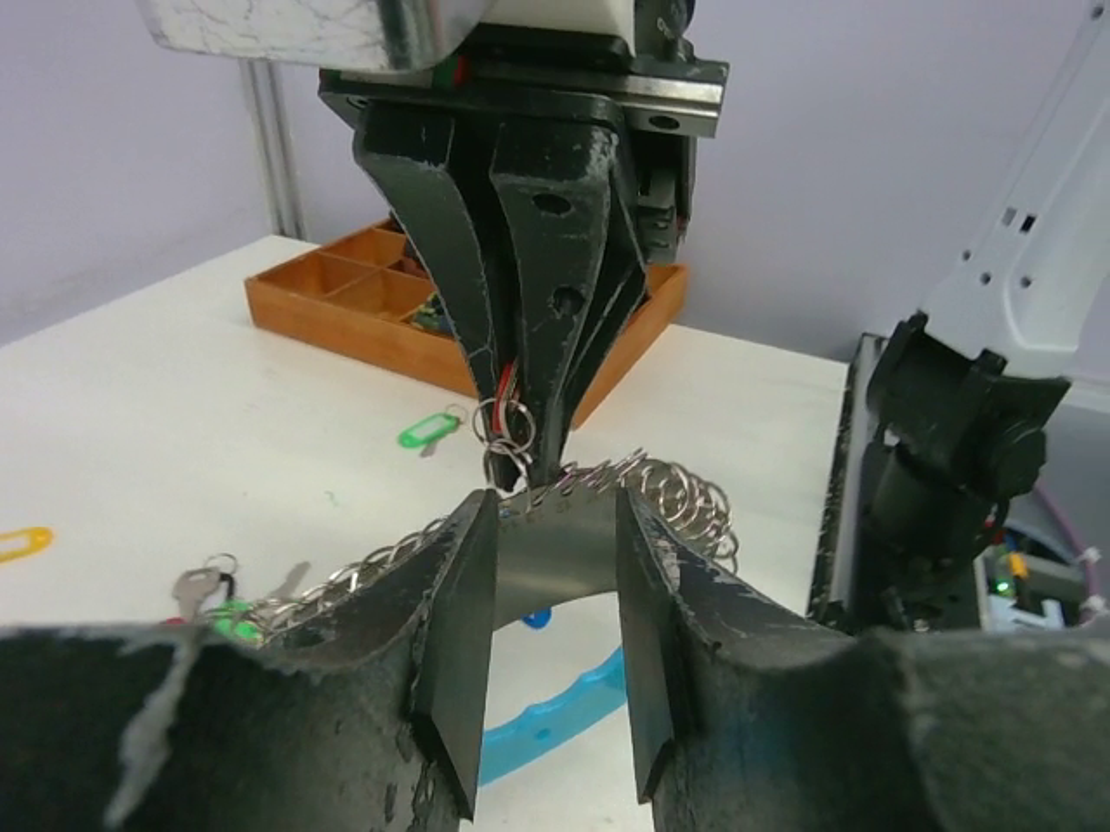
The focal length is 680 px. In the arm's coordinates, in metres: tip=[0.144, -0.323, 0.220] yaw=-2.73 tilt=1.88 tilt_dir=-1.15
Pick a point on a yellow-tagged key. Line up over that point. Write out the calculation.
Yellow-tagged key: at (28, 541)
Spot straight below the gripper: below the image
Offset right in the image ≈ -0.315 m
Offset up in the image ≈ 0.192 m
Image right, in the arm's axes = (cos(yaw), sin(yaw)) = (cos(-2.73), sin(-2.73)) = (-0.916, -0.400)
Image up, in the arm's axes = (-sin(yaw), cos(yaw)) = (0.400, -0.916)
Move = offset right * image right + offset up * image up = -0.315 * (-0.916, -0.400) + 0.192 * (0.400, -0.916) = (0.365, -0.050) m
New position = tip + move = (0.144, -0.323) + (0.365, -0.050) = (0.509, -0.373) m
Length of the move = sqrt(0.365^2 + (-0.050)^2) = 0.368 m
Lined up before moving (within 0.02 m)? 0.368 >= 0.02, so no
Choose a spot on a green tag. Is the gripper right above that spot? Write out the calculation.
Green tag: at (437, 425)
Spot straight below the gripper: below the image
Offset right in the image ≈ -0.083 m
Offset up in the image ≈ 0.324 m
Image right, in the arm's axes = (cos(yaw), sin(yaw)) = (cos(-2.73), sin(-2.73)) = (-0.916, -0.400)
Image up, in the arm's axes = (-sin(yaw), cos(yaw)) = (0.400, -0.916)
Move = offset right * image right + offset up * image up = -0.083 * (-0.916, -0.400) + 0.324 * (0.400, -0.916) = (0.206, -0.264) m
New position = tip + move = (0.144, -0.323) + (0.206, -0.264) = (0.350, -0.587) m
Length of the move = sqrt(0.206^2 + (-0.264)^2) = 0.335 m
Lined up (within 0.02 m)? 0.335 >= 0.02, so no
